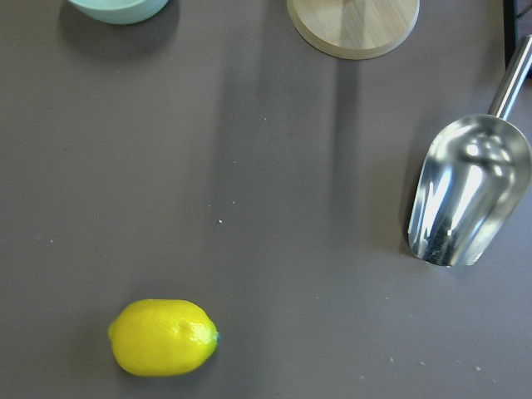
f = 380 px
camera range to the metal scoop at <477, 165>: 37.4 centimetres
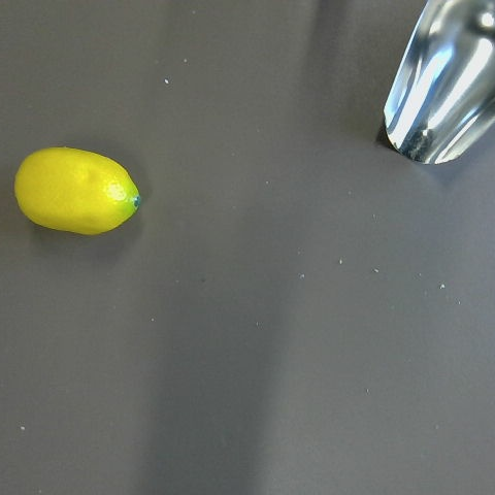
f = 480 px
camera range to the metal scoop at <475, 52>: 36.3 centimetres
